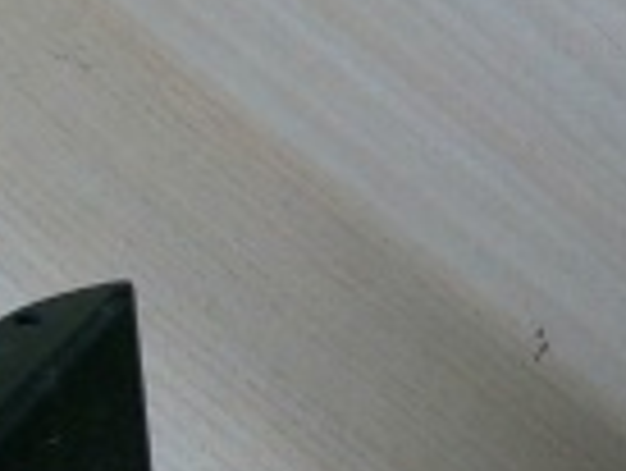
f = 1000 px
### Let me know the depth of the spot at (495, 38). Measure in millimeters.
156 millimeters from the camera.

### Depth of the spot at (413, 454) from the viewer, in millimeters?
Close to 146 millimeters.

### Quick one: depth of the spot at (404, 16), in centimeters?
The camera is 16.1 centimeters from the spot at (404, 16).

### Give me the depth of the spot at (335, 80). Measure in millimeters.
161 millimeters, roughly.

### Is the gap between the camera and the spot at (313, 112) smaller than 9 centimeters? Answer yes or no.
no

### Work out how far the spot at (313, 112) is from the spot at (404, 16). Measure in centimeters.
About 2.1 centimeters, straight-line.

